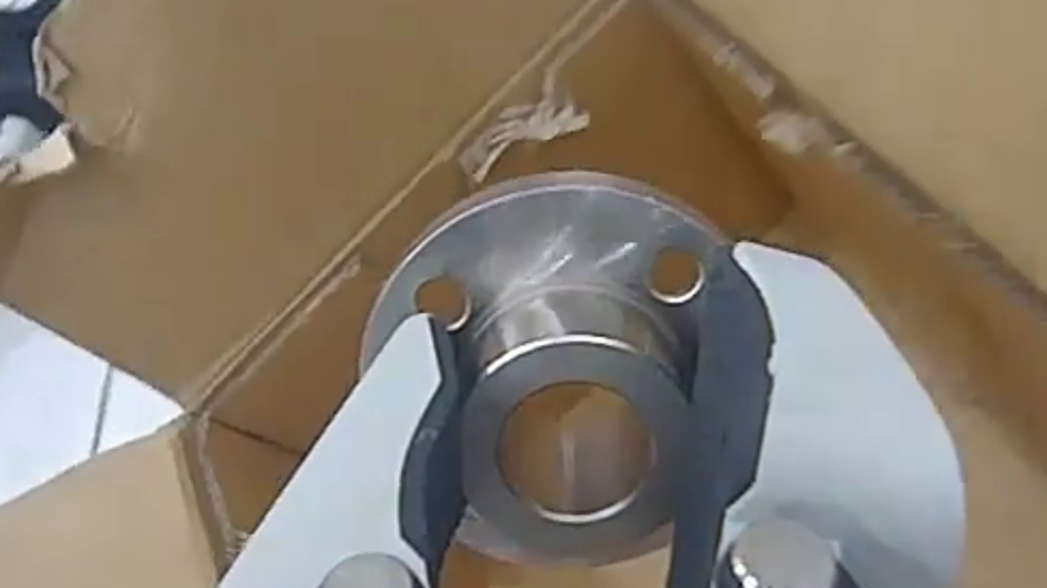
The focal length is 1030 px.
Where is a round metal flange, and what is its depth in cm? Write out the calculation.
Pixel: (563, 282)
Edge pixels: (494, 554), (566, 174)
Size in the image = √((566 − 494)² + (554 − 174)²) = 387 px
Physical size ≈ 4.8 cm
Depth = focal length × physical size ÷ size in the image = 1030 × 4.8 ÷ 387 = 12.8 cm
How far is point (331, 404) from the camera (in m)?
0.40
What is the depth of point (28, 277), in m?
0.33
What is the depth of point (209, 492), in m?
0.36
